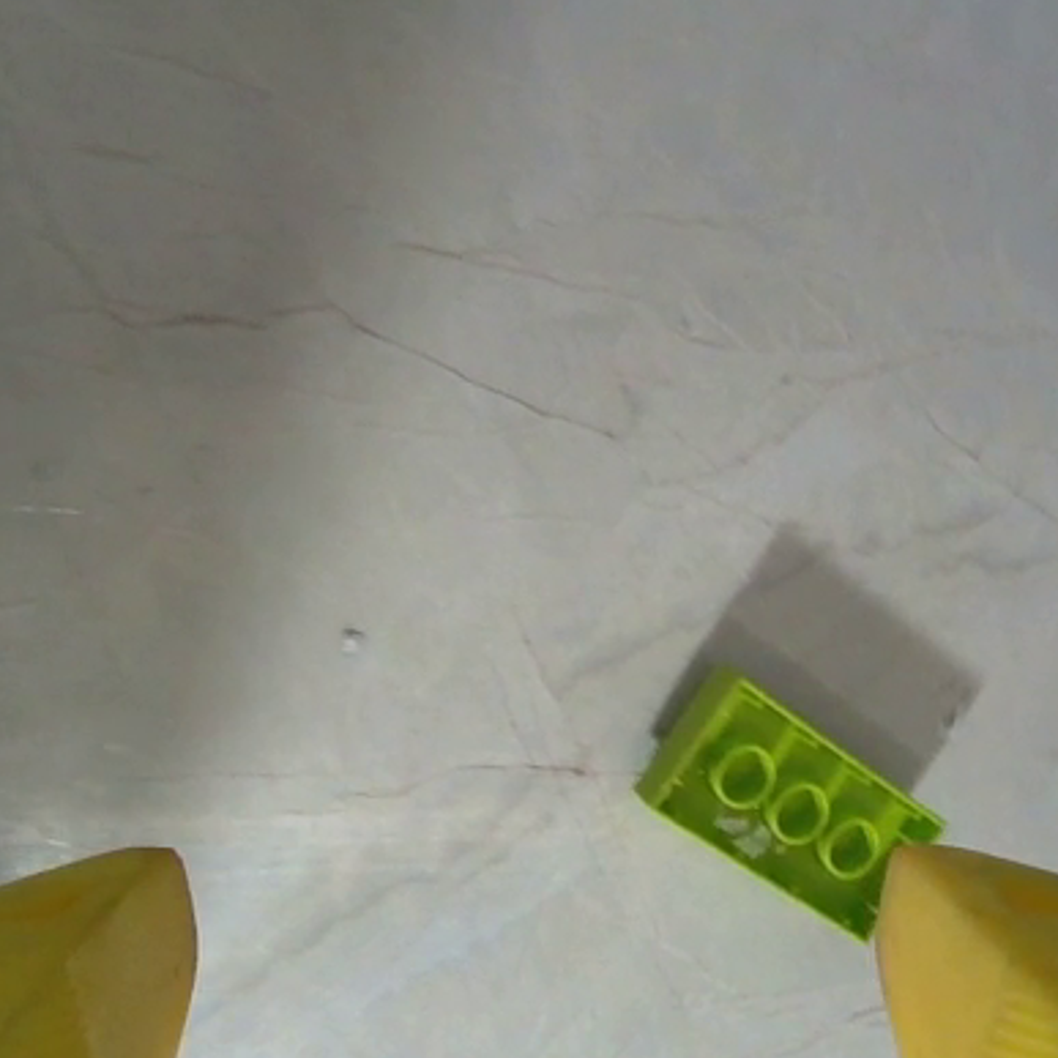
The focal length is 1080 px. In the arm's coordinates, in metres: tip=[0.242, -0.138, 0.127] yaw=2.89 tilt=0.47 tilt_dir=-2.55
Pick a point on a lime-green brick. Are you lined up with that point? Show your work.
Lime-green brick: at (744, 772)
Going straight down, the gripper lands at: (337, 631)
Error right in the picture ≈ 0.079 m
Error up in the picture ≈ -0.032 m
Picture right, in the arm's axes = (cos(yaw), sin(yaw)) = (cos(2.89), sin(2.89)) = (-0.969, 0.249)
Picture up, in the arm's axes = (-sin(yaw), cos(yaw)) = (-0.249, -0.969)
Move = error right × picture right + error up × picture up = 0.079 × (-0.969, 0.249) + (-0.032) × (-0.249, -0.969) = (-0.069, 0.051) m
Goal = tip + move = (0.242, -0.138) + (-0.069, 0.051) = (0.173, -0.087) m
Distance to move = √((-0.069)² + 0.051²) = 0.086 m
Lined up (within 0.02 m)? 0.086 ≥ 0.02, so no
